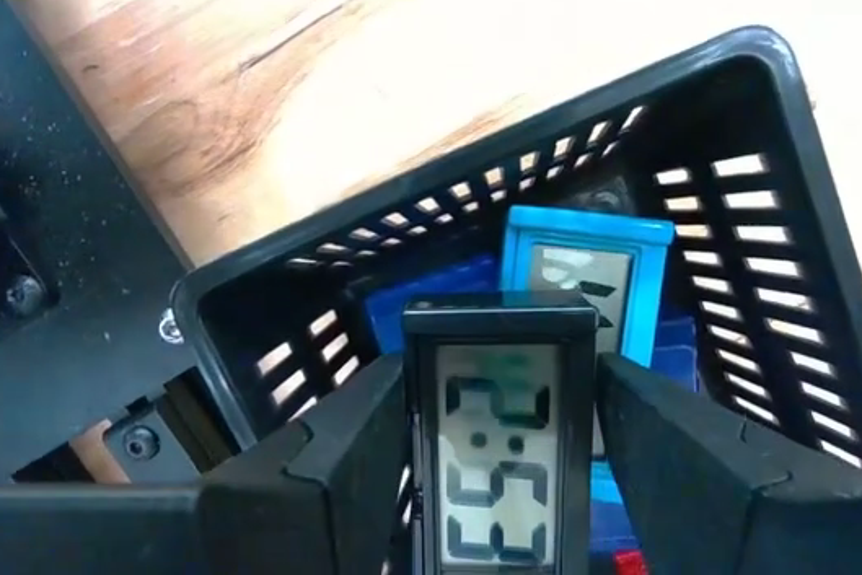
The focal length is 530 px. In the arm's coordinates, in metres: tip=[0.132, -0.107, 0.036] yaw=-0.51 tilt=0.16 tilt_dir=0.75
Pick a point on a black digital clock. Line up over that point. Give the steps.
Black digital clock: pixel (499, 429)
Going straight down, the gripper lands at: (498, 378)
Error right in the image: about -0.002 m
Error up in the image: about -0.003 m
Image right, in the arm's axes = (cos(yaw), sin(yaw)) = (cos(-0.51), sin(-0.51)) = (0.873, -0.488)
Image up, in the arm's axes = (-sin(yaw), cos(yaw)) = (0.488, 0.873)
Move = error right * image right + error up * image up = -0.002 * (0.873, -0.488) + (-0.003) * (0.488, 0.873) = (-0.003, -0.002) m
New position = tip + move = (0.132, -0.107) + (-0.003, -0.002) = (0.129, -0.109) m
Length of the move = sqrt((-0.003)^2 + (-0.002)^2) = 0.004 m
Lined up before the move (within 0.02 m)? 0.004 < 0.02, so yes
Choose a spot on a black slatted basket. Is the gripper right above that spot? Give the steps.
Black slatted basket: pixel (740, 201)
Going straight down, the gripper lands at: (498, 378)
Error right in the image: about 0.046 m
Error up in the image: about 0.036 m
Image right, in the arm's axes = (cos(yaw), sin(yaw)) = (cos(-0.51), sin(-0.51)) = (0.873, -0.488)
Image up, in the arm's axes = (-sin(yaw), cos(yaw)) = (0.488, 0.873)
Move = error right * image right + error up * image up = 0.046 * (0.873, -0.488) + 0.036 * (0.488, 0.873) = (0.058, 0.009) m
New position = tip + move = (0.132, -0.107) + (0.058, 0.009) = (0.190, -0.098) m
Length of the move = sqrt(0.058^2 + 0.009^2) = 0.059 m
Lined up (within 0.02 m)? 0.059 >= 0.02, so no
